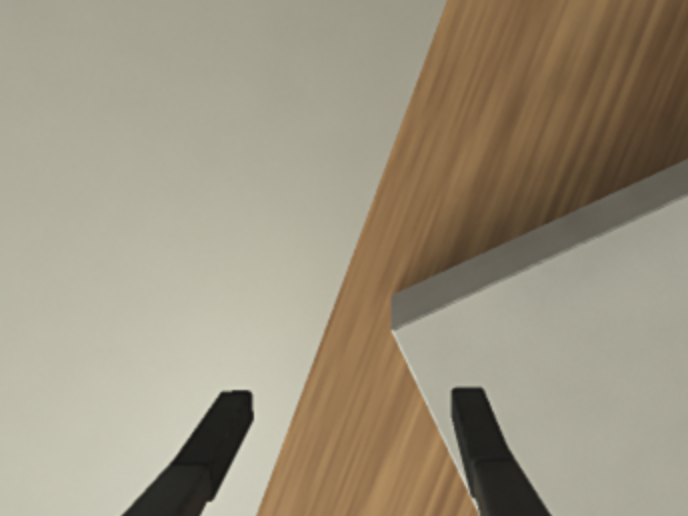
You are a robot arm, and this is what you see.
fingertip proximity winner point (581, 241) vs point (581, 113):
Point (581, 241)
